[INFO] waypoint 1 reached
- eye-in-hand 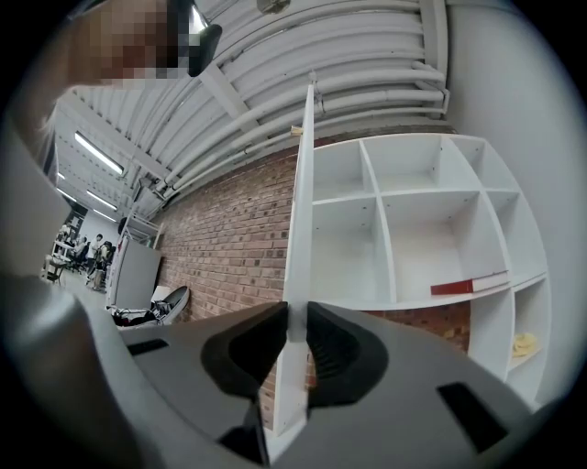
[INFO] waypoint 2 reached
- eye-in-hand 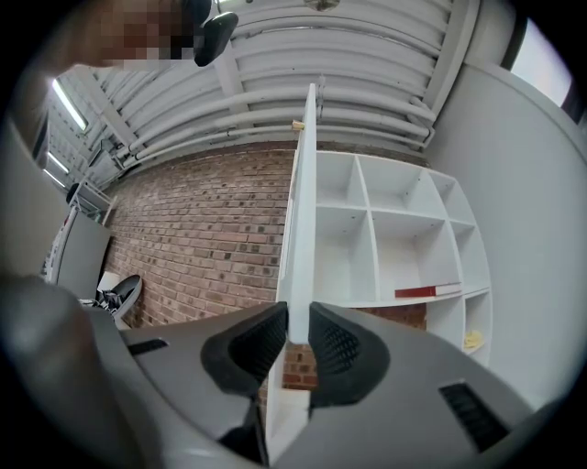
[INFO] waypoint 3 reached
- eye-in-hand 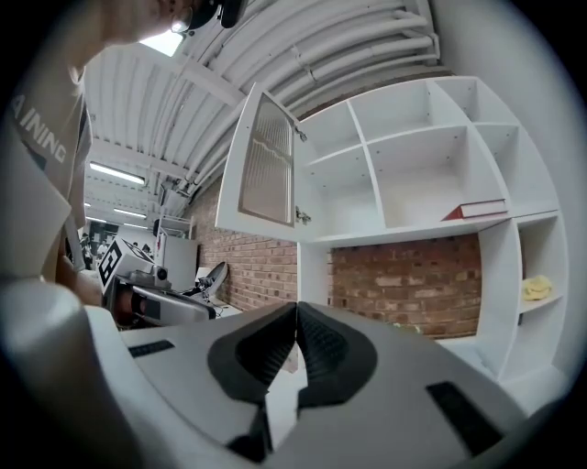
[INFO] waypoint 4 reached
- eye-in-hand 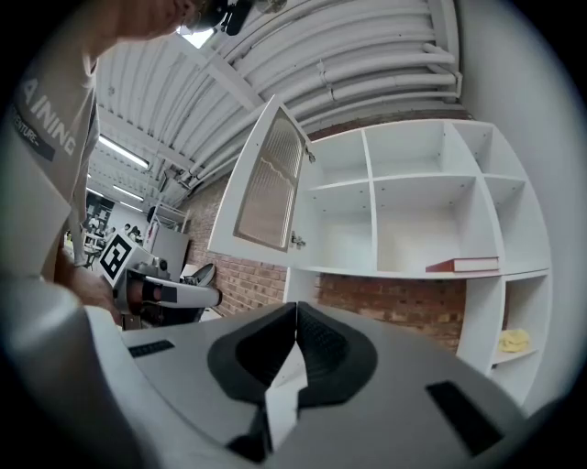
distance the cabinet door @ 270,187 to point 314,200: 0.27 m
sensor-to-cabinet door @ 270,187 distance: 0.41 m
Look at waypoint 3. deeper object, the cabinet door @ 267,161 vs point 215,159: point 215,159
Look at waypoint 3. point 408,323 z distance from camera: 0.46 m
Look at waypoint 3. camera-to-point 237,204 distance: 0.31 m
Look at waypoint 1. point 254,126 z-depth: 1.21 m
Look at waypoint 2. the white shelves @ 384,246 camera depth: 0.64 m
